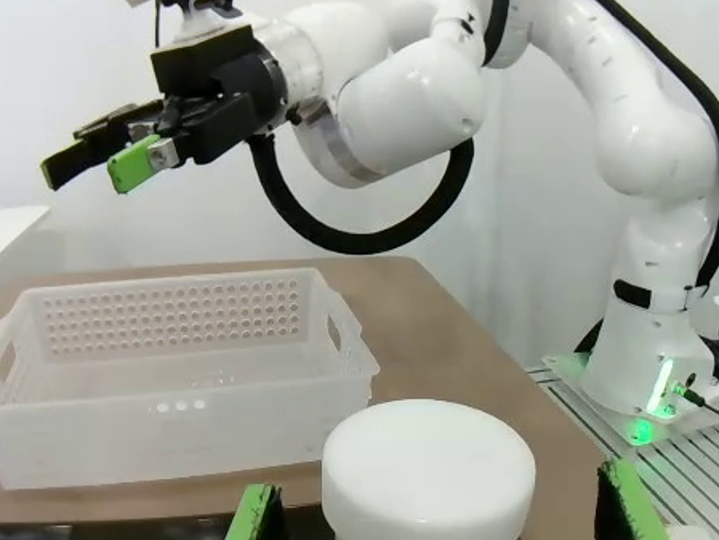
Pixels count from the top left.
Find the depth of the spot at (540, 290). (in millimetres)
The depth is 1613 mm.
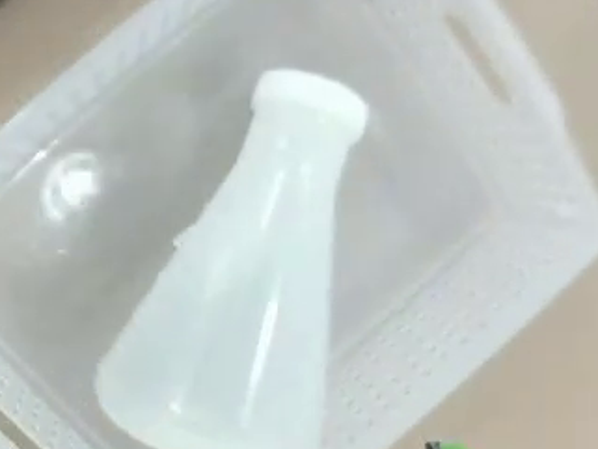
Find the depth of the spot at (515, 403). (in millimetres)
The depth is 406 mm.
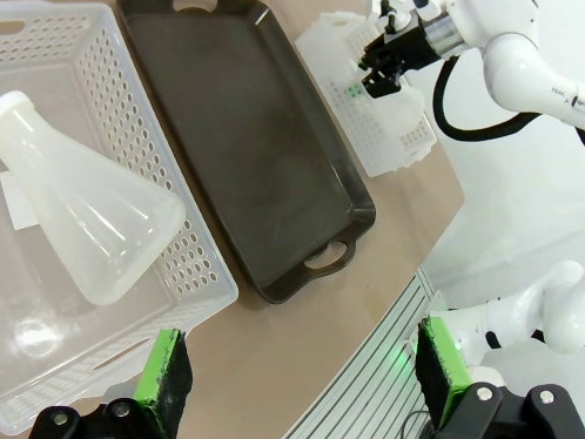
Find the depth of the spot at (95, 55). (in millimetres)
The depth is 345 mm.
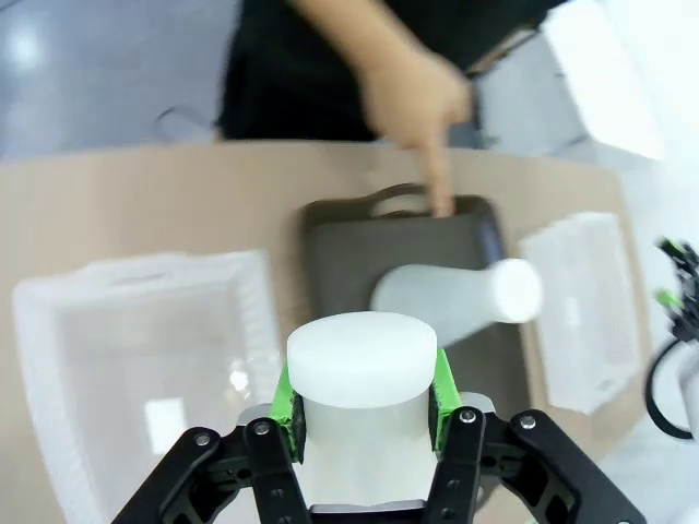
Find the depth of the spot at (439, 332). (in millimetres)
The depth is 362 mm.
